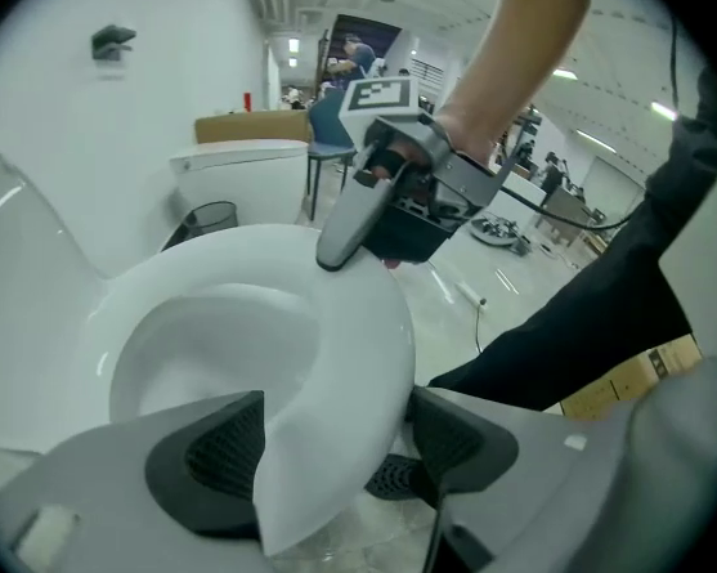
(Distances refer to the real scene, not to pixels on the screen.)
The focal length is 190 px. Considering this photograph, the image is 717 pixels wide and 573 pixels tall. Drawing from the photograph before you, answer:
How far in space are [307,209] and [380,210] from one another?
1.319 meters

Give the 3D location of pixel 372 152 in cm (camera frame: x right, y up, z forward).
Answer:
(1.2, 10.1, 13.1)

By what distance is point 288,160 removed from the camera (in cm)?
80.7

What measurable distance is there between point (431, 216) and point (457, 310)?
2.764 ft

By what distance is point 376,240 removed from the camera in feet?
0.548

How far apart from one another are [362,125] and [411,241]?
0.111 meters

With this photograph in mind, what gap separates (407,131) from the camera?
121 millimetres

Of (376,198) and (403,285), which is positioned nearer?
(376,198)

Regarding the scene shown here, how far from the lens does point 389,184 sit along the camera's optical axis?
0.125 m

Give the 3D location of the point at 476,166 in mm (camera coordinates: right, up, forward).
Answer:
(94, 95, 129)

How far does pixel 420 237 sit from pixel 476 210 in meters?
0.052

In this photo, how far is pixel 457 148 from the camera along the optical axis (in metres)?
0.132

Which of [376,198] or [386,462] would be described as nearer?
[376,198]

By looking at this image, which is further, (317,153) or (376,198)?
(317,153)

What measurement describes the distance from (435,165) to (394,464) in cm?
62.1

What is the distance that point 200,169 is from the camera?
63.6cm

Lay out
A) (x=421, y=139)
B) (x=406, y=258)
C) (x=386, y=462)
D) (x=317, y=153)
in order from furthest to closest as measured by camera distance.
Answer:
(x=317, y=153) → (x=386, y=462) → (x=406, y=258) → (x=421, y=139)

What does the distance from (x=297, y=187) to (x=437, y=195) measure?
1.027 m

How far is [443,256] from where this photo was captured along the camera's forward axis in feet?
3.810

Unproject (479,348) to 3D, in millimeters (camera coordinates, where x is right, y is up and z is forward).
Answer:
(530, -263, 758)

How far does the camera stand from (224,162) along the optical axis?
666mm

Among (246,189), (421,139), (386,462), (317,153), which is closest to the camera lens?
(421,139)

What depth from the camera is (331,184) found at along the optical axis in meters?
1.706
